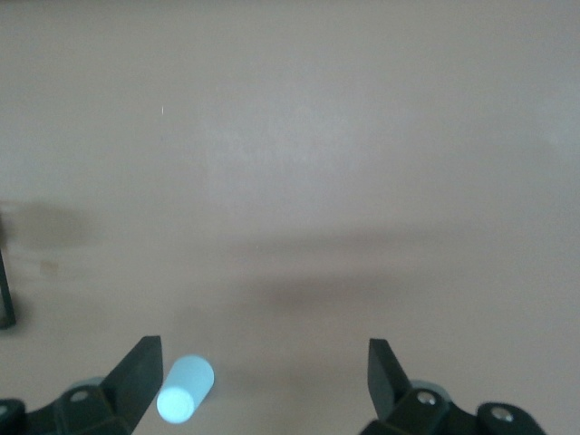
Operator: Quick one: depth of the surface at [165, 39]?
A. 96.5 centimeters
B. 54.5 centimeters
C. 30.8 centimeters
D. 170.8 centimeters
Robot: B
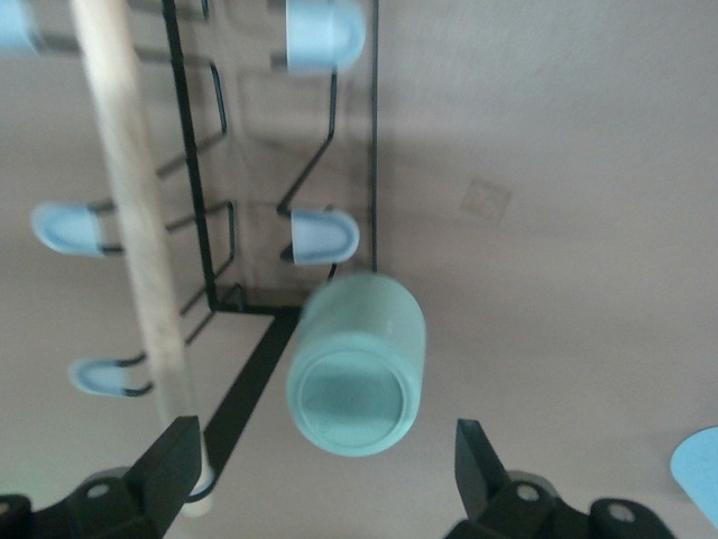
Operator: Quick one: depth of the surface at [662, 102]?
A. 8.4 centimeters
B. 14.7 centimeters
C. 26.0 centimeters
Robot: C
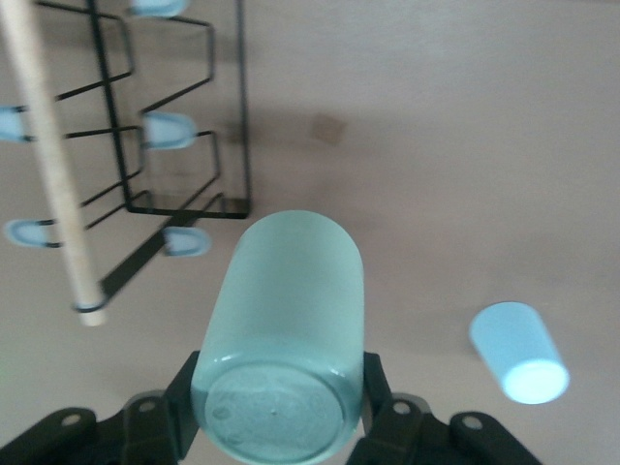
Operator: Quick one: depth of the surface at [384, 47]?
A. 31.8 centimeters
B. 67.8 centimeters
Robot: A
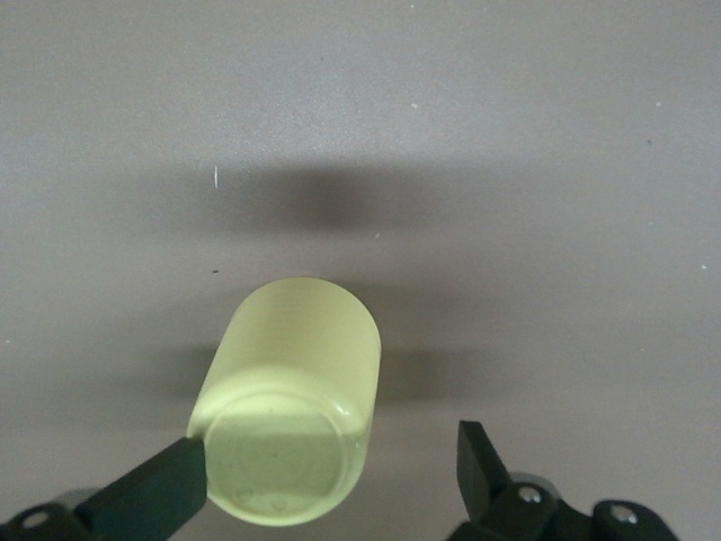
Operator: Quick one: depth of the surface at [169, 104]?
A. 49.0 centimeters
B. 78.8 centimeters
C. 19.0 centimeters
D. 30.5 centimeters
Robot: C
